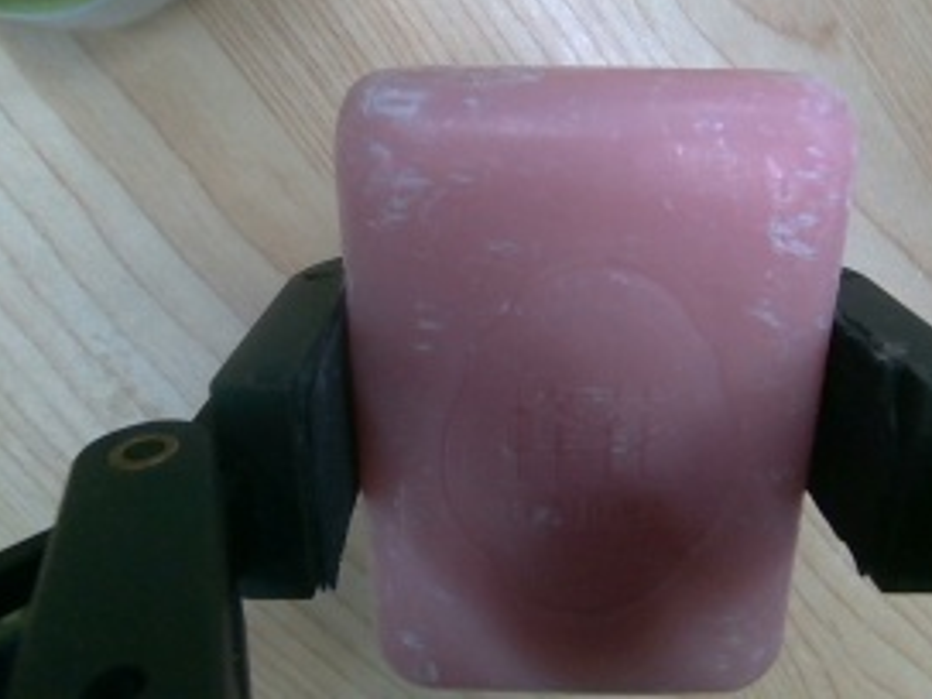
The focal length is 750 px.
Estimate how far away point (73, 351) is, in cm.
14.0
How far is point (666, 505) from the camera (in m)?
0.079
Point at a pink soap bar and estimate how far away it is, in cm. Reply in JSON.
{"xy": [594, 214], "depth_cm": 7.0}
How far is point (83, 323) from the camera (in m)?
0.139
